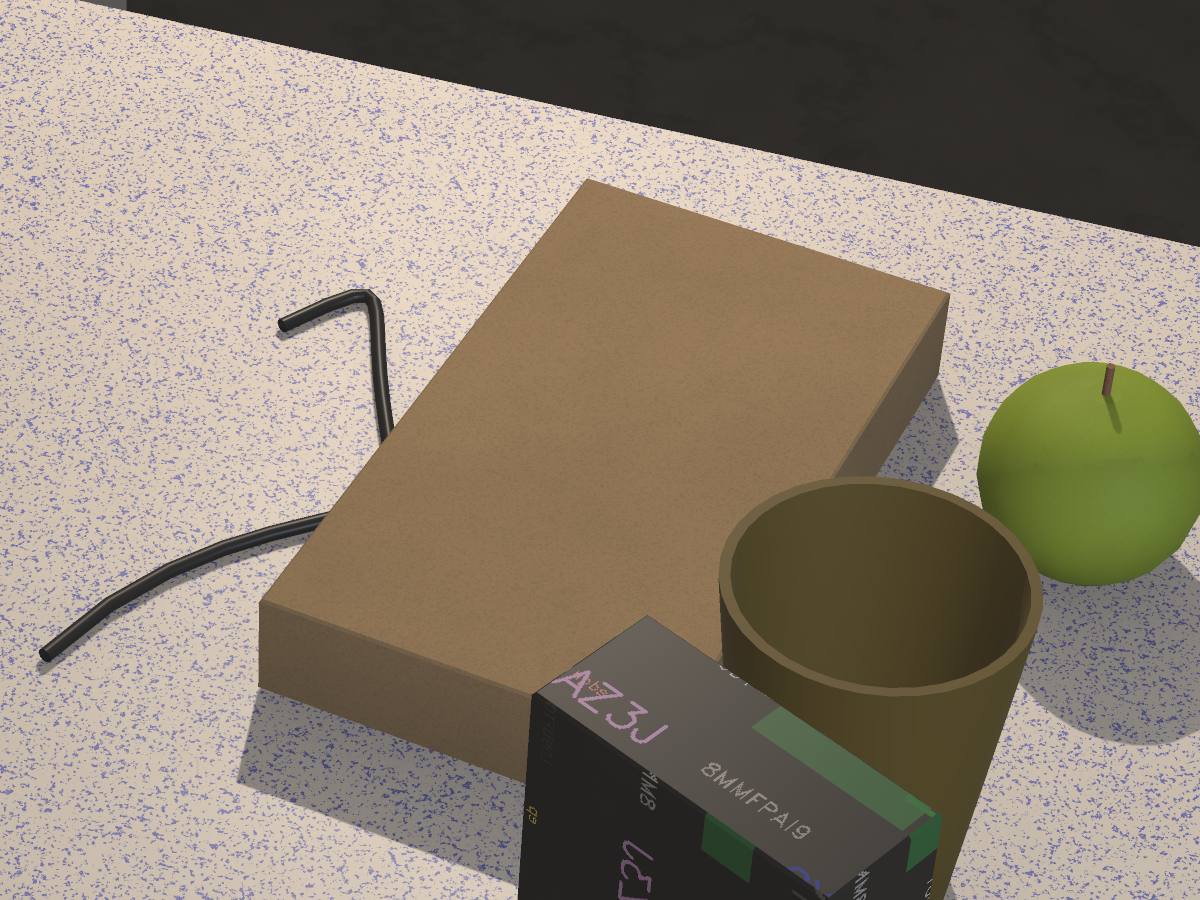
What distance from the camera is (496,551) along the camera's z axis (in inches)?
45.18

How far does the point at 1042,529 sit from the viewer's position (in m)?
1.170

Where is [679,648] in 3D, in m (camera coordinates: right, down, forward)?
(0.018, 0.044, 0.920)

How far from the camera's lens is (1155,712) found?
45.81 inches

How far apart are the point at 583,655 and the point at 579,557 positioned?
40 millimetres

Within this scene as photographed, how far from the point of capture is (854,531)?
1.077 meters

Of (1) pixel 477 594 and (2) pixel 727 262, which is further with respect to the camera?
(2) pixel 727 262

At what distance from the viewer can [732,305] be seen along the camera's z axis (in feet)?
4.060

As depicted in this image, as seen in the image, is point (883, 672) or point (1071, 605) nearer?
point (883, 672)

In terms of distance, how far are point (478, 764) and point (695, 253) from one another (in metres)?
0.203

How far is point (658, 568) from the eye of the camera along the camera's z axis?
114.6cm

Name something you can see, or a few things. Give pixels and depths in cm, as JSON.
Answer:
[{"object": "box", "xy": [590, 467], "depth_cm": 117.7}]

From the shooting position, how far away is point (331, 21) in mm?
2481

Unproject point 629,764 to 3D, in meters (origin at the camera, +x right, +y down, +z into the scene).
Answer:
(0.006, 0.068, 0.893)

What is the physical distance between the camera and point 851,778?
0.892 metres

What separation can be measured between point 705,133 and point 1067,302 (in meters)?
1.126

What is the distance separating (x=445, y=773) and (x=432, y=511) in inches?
3.05

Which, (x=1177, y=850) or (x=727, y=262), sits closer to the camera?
(x=1177, y=850)
